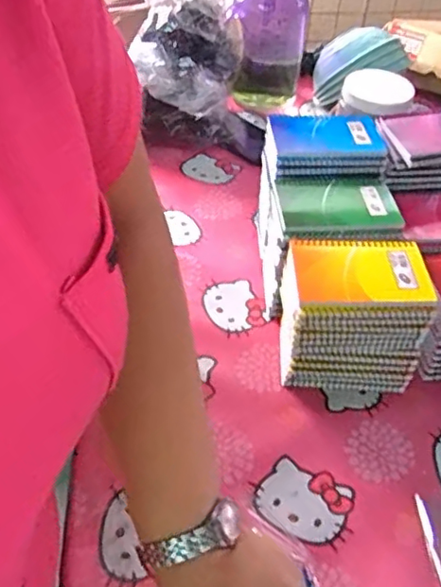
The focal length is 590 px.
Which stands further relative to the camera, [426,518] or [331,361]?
[331,361]

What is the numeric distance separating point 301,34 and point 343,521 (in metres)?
0.74

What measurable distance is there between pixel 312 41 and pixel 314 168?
0.55m

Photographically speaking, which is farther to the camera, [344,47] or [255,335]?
[344,47]

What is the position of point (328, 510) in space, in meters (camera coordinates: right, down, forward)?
(0.099, 0.196, 0.554)

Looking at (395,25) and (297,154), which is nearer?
(297,154)

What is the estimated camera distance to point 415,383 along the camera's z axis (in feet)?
2.13

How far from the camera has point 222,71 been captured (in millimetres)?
876

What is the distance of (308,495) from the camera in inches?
22.25

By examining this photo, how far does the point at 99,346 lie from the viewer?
241 mm

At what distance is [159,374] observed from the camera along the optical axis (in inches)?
15.05

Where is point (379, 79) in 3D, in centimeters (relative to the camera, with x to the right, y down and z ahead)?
(21.4, -28.9, 77.4)

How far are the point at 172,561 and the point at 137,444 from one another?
73 mm

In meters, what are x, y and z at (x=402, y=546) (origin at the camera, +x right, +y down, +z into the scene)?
(0.159, 0.219, 0.534)

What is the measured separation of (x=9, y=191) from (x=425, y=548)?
0.49 meters

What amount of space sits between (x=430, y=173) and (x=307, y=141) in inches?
6.13

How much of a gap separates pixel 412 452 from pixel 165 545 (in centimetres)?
30.7

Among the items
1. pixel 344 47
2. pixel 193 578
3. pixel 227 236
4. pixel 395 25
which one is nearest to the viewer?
pixel 193 578

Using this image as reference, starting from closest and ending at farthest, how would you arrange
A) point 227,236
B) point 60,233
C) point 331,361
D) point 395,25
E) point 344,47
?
1. point 60,233
2. point 331,361
3. point 227,236
4. point 344,47
5. point 395,25

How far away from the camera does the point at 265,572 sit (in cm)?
37.7

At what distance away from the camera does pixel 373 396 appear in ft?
2.10

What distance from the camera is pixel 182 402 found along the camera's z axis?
0.38 m

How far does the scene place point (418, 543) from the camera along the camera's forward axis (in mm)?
536
